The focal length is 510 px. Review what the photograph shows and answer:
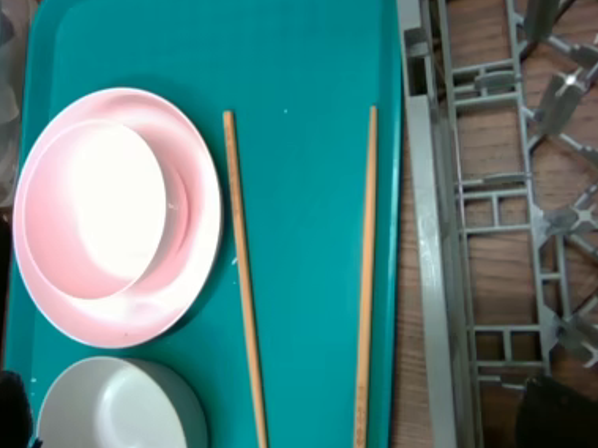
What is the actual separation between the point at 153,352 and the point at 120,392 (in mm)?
37

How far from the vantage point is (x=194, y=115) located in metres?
0.362

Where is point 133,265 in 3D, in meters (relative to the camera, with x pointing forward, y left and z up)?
(0.353, 0.116, -0.029)

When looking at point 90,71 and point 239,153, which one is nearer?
point 239,153

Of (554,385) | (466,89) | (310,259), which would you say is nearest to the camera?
(554,385)

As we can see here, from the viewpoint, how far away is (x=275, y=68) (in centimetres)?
34.3

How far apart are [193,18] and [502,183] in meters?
0.241

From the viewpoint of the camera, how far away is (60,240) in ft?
1.150

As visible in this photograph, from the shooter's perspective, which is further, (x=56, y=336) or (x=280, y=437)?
(x=56, y=336)

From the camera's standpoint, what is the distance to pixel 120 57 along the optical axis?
15.29 inches

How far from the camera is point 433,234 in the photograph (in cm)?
20.8

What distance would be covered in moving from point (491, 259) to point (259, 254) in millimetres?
141

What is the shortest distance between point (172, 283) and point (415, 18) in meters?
0.219

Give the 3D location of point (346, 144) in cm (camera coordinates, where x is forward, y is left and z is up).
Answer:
(32.4, -2.9, 5.0)

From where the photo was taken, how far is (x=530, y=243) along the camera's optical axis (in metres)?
0.284

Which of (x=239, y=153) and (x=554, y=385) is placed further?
(x=239, y=153)

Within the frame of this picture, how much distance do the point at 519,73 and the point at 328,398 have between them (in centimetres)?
21.8

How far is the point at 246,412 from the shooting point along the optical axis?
33.7cm

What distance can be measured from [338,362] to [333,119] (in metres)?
0.152

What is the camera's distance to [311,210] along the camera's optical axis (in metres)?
0.329

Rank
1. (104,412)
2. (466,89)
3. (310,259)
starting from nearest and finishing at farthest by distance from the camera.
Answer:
1. (466,89)
2. (310,259)
3. (104,412)

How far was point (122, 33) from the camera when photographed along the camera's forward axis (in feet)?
1.275

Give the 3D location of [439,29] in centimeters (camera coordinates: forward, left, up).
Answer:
(29.8, -8.1, 11.3)
